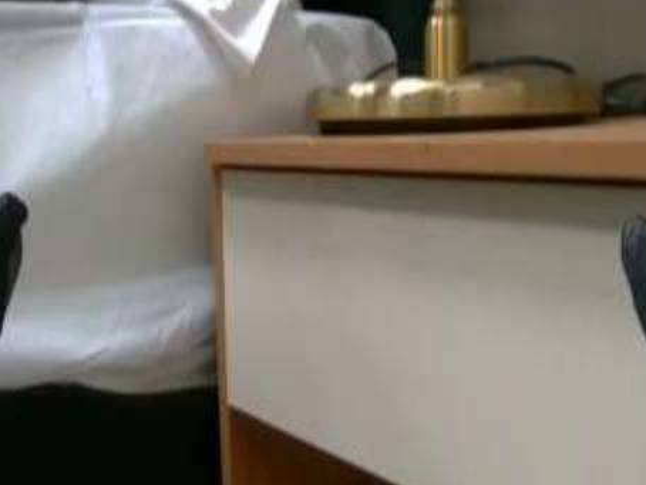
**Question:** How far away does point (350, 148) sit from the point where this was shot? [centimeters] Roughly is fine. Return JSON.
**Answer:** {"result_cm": 42}

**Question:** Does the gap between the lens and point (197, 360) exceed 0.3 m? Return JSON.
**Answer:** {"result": true}

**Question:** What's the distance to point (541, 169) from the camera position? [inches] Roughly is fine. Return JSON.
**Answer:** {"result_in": 13}

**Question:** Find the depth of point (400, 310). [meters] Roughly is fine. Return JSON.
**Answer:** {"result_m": 0.42}

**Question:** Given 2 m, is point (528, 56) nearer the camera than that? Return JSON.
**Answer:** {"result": true}

